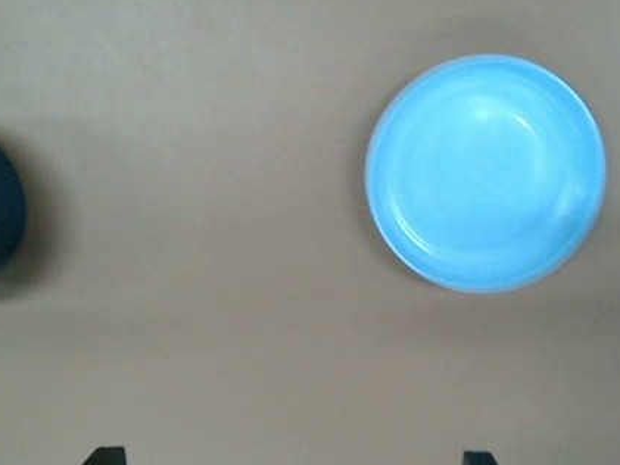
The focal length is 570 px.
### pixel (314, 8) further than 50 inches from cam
no

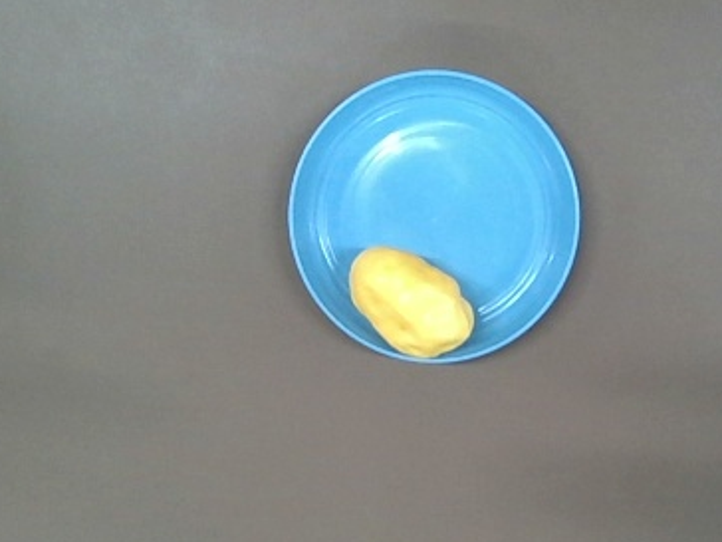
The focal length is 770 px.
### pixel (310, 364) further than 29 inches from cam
no

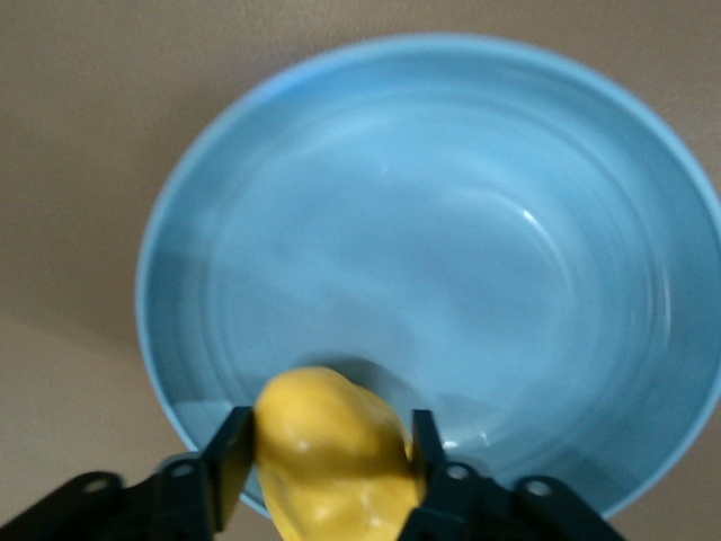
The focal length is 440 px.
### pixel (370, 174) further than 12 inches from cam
no

